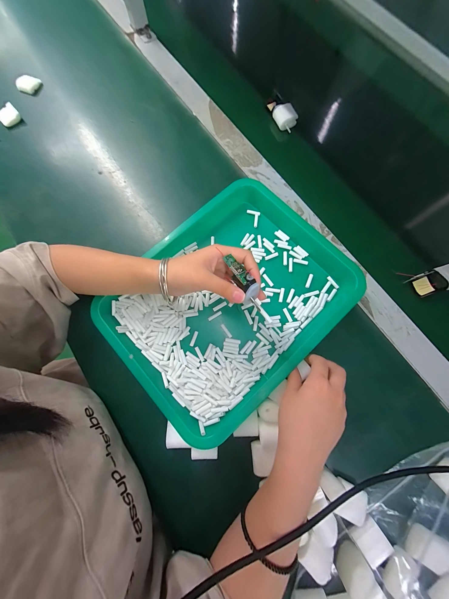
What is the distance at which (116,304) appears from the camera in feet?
1.022

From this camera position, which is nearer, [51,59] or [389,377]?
[389,377]

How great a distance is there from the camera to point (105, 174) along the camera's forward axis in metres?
0.380

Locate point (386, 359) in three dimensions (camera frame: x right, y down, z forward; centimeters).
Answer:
(23.7, 8.8, 30.7)

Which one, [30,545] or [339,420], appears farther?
[339,420]

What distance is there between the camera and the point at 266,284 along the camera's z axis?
327mm

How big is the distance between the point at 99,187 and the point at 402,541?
669 mm

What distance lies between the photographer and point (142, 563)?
0.212 m

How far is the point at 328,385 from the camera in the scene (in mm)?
228

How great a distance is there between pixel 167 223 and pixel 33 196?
0.241 metres

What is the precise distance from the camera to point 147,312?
315mm

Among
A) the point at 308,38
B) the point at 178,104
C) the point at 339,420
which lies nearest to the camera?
the point at 339,420

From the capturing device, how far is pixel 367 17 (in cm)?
52.0

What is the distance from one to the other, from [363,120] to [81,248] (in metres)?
1.061

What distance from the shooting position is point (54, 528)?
0.524 feet

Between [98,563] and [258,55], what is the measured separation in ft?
3.519

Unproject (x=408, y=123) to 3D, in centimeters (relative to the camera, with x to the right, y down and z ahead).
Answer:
(62.2, -59.5, 71.1)

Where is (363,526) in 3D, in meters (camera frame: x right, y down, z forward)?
(0.164, 0.269, 0.248)

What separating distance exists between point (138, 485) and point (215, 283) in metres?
0.248

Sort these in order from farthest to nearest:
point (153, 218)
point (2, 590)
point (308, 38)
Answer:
point (308, 38) > point (153, 218) > point (2, 590)

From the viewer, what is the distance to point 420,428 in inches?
11.06

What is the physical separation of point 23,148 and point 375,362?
28.01 inches

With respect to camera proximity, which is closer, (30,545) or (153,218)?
(30,545)
